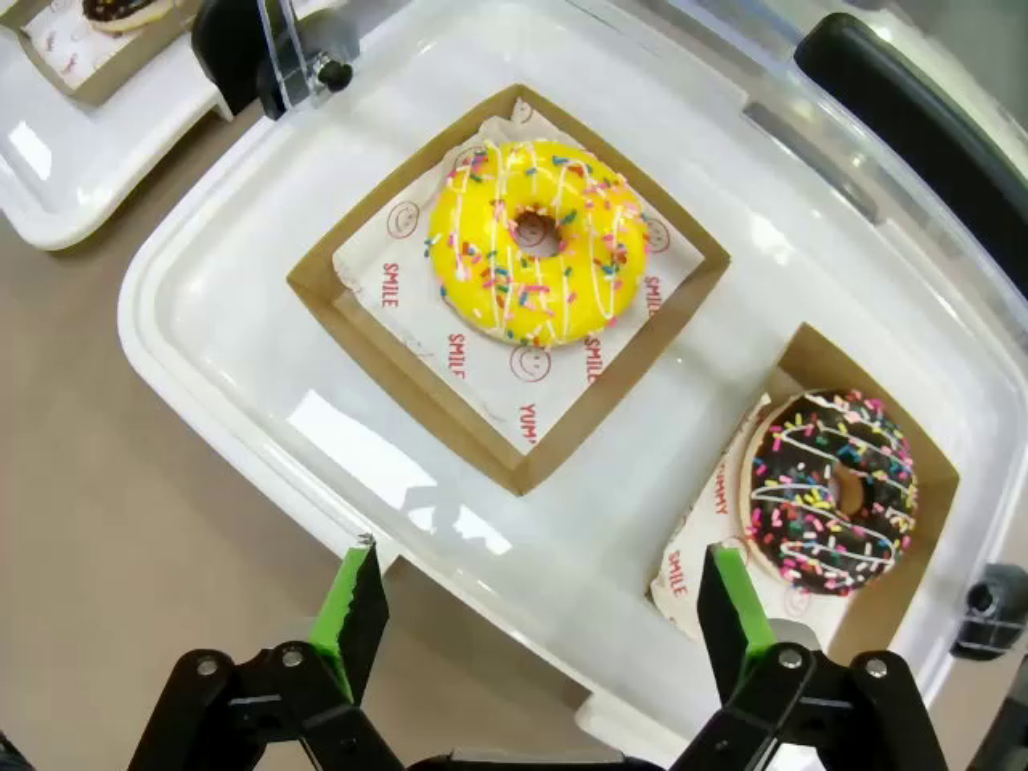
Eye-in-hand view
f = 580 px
From the camera's view, which of right or left makes the statement 'the sprinkled donut near x=829, y=482 lies to the ___ of the yellow donut near x=522, y=297' untrue?
A) right
B) left

B) left

Turning the picture 90 degrees clockwise into portrait, which half would hold the sprinkled donut near x=829, y=482, the top or bottom?
A) bottom
B) top

A) bottom

If the photo is revealed on screen with a downward wipe, which of the sprinkled donut near x=829, y=482 or the yellow donut near x=522, y=297 shows up first?
A) the sprinkled donut
B) the yellow donut

B) the yellow donut

